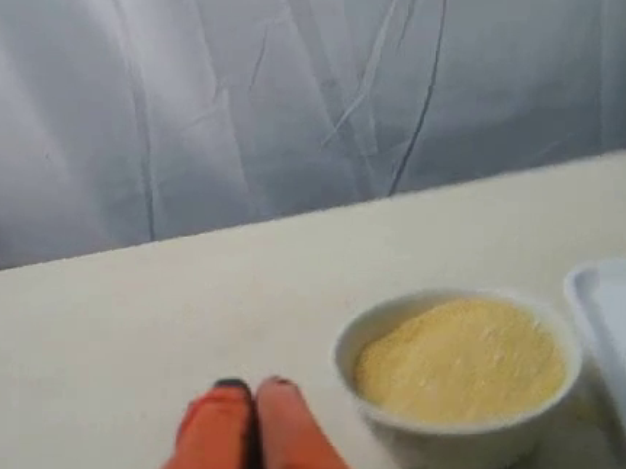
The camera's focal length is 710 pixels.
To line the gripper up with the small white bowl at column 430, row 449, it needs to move 3.3 inches to the right.
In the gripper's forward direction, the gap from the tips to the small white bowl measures 7.3 inches.
